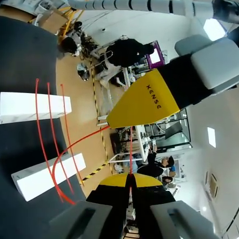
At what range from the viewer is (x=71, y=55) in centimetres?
164.6

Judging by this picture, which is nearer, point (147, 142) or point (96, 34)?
point (147, 142)

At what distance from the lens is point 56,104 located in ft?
1.142

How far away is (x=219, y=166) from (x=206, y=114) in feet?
5.637

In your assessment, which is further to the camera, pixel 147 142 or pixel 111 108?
pixel 111 108

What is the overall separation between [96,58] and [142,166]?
8.567 ft

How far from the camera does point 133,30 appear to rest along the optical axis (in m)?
2.250

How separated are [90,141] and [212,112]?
316.3 centimetres

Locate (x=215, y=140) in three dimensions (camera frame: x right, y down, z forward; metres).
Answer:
(2.702, 0.566, 2.325)

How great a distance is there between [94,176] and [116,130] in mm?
1339

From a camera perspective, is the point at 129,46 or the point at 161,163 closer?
the point at 129,46

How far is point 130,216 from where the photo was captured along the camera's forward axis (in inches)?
67.62

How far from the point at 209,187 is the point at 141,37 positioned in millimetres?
5415

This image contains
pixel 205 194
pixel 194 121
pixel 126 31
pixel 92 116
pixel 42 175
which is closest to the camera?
pixel 42 175

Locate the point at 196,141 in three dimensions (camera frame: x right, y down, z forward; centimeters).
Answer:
(345.8, 98.9, 418.8)

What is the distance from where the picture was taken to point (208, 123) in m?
2.815

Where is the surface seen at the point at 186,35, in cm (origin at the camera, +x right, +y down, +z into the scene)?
(199.8, -267.7, 238.1)

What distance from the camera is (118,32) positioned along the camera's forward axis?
223.7cm

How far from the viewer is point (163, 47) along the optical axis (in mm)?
3189

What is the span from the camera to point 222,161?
1.908 meters

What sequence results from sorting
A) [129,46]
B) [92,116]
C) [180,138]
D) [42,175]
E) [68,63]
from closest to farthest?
[42,175]
[129,46]
[68,63]
[92,116]
[180,138]

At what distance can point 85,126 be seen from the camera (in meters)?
1.773

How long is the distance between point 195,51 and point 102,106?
236.4 centimetres
